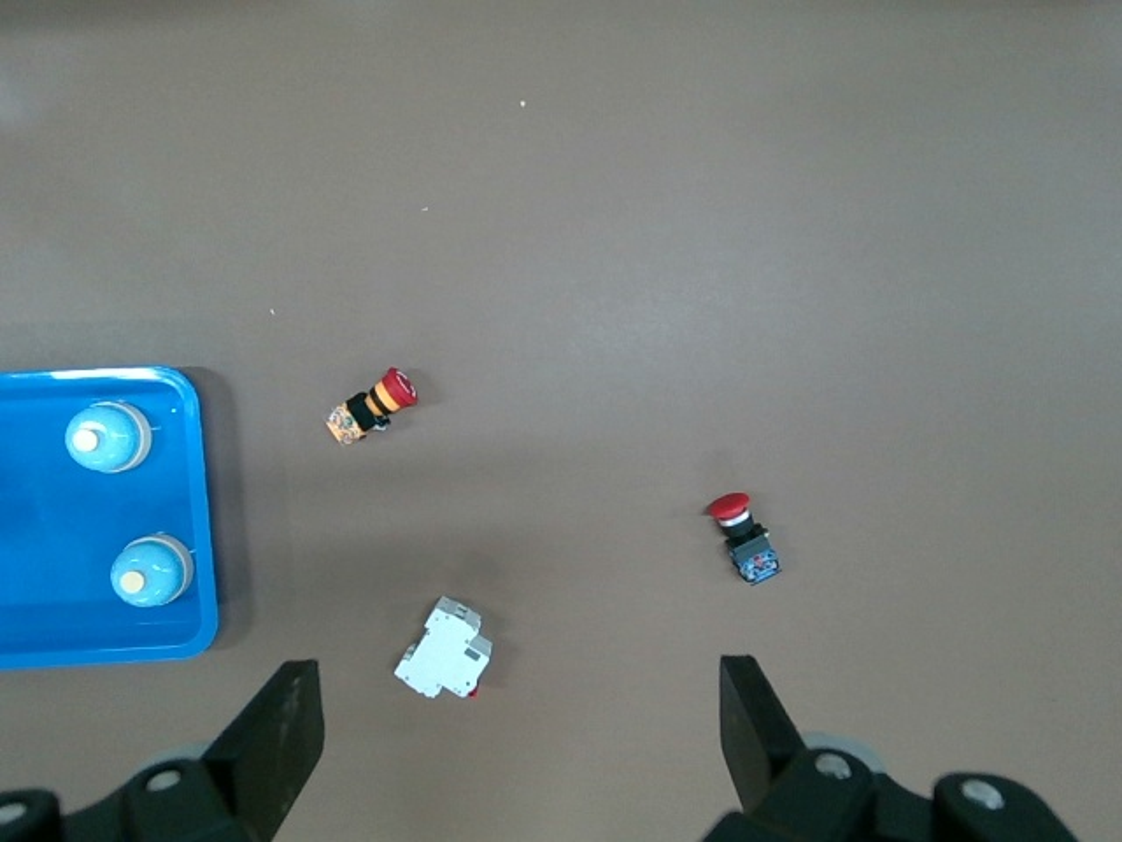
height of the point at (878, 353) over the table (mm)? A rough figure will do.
0
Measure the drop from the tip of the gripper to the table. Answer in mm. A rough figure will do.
465
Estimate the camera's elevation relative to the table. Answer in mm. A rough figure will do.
624
